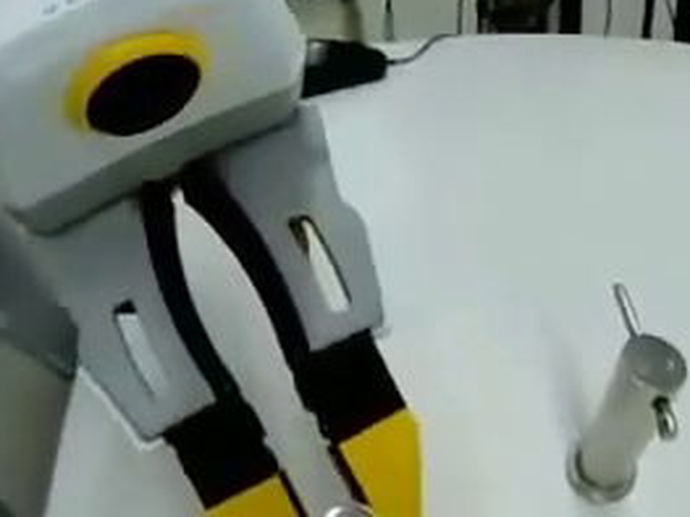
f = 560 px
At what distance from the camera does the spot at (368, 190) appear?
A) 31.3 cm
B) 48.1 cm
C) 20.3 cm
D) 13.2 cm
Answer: A
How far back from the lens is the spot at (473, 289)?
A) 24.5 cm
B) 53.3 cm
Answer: A
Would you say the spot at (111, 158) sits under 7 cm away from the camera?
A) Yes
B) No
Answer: B
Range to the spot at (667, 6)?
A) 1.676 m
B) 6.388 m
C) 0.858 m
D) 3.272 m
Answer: A
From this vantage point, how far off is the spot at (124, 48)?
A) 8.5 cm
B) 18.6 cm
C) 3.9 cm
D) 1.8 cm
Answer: A
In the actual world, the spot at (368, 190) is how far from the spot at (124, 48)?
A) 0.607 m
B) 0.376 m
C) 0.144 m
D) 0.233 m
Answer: D
